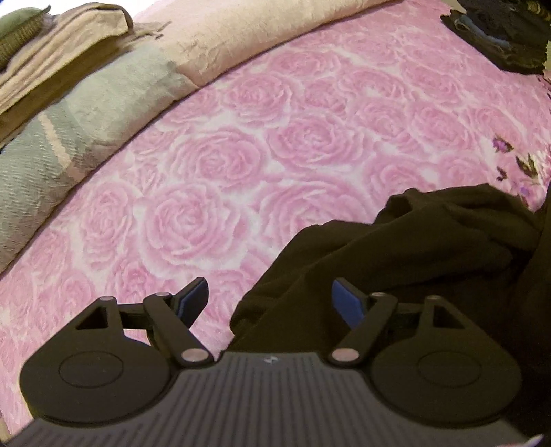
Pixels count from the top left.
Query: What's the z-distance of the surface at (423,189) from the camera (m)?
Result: 0.284 m
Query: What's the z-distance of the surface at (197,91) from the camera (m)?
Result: 0.416 m
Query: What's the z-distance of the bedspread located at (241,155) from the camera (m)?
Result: 0.337 m
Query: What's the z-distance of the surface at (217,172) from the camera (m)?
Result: 0.331 m
